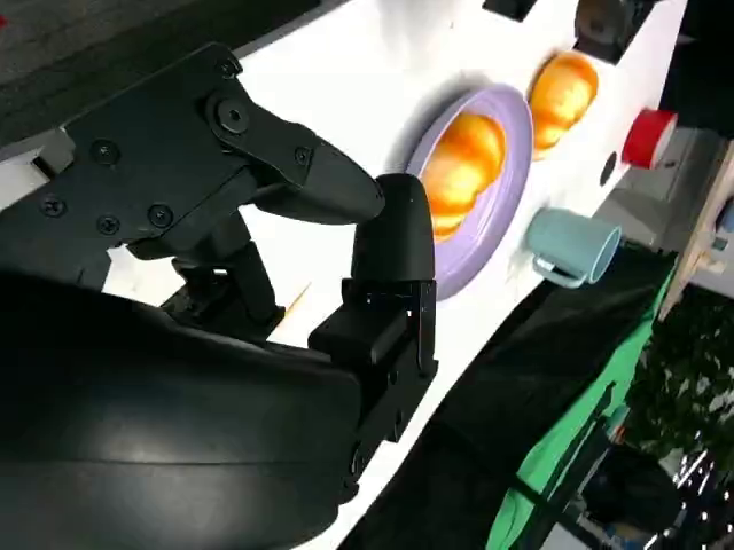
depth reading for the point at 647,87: 69.2 centimetres
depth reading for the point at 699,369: 372.4 centimetres
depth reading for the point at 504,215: 46.2 centimetres
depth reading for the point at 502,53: 37.2 centimetres
